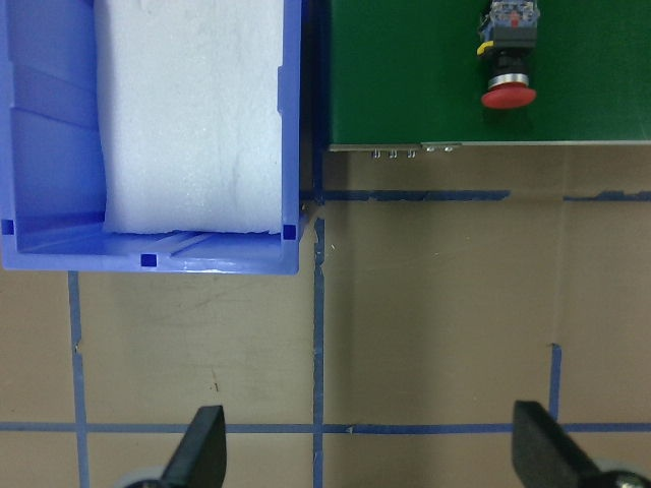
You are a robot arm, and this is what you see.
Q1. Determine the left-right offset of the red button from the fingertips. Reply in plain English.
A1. 4.9 inches right.

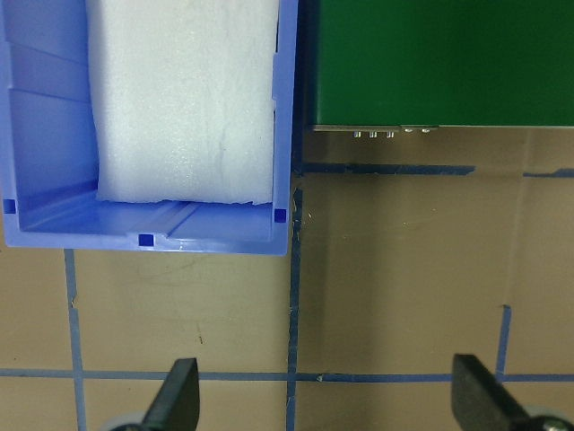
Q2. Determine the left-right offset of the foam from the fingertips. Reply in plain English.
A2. 4.4 inches left.

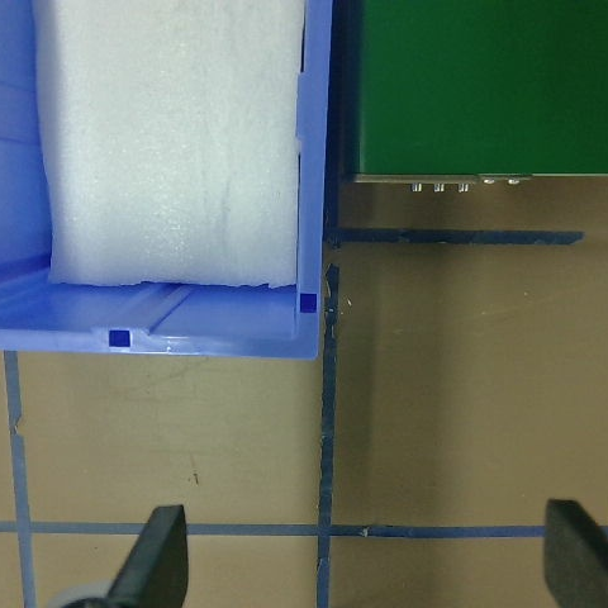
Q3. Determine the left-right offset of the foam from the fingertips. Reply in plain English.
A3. 4.2 inches left.

